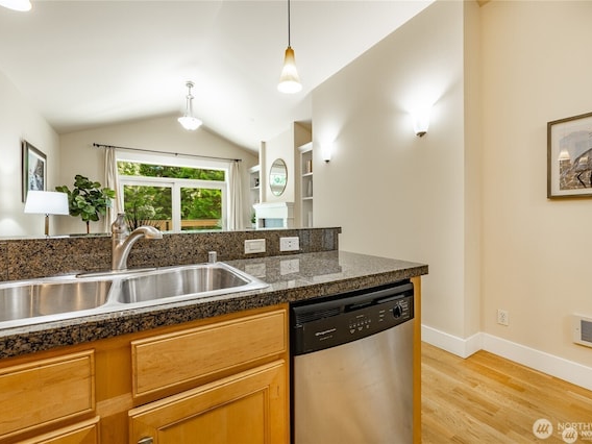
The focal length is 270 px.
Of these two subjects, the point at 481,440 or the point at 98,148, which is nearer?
the point at 481,440

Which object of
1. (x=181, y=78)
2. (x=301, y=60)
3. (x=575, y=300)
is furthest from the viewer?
(x=181, y=78)

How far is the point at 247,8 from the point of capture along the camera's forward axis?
2.59 m

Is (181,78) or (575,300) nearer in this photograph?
(575,300)

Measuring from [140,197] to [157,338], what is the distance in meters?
4.95

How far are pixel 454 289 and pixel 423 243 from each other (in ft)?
1.46

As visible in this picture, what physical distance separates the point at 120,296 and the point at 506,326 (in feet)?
8.49

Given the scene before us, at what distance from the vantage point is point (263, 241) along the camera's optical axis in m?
1.52

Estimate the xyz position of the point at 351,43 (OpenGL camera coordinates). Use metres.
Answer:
(0.58, 1.85, -2.84)

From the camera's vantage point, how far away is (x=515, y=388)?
1.74 m

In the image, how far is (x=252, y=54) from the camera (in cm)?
321

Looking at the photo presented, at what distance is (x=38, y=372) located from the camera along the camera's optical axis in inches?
22.7

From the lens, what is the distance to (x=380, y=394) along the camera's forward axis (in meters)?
1.09

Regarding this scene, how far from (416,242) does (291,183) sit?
8.17 feet

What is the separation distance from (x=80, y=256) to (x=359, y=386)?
3.99ft

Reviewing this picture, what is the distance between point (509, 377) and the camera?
1.85 m

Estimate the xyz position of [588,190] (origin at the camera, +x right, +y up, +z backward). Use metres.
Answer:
(1.82, 0.20, -1.71)

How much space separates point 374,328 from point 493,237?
1.74m

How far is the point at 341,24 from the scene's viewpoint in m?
2.59

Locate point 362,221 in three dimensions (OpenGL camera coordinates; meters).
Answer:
(0.74, 0.00, -3.07)

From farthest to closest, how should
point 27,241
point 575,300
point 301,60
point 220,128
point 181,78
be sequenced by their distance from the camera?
1. point 220,128
2. point 181,78
3. point 301,60
4. point 575,300
5. point 27,241

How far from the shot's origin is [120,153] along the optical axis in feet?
15.6

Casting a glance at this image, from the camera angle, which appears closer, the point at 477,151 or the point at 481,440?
the point at 481,440
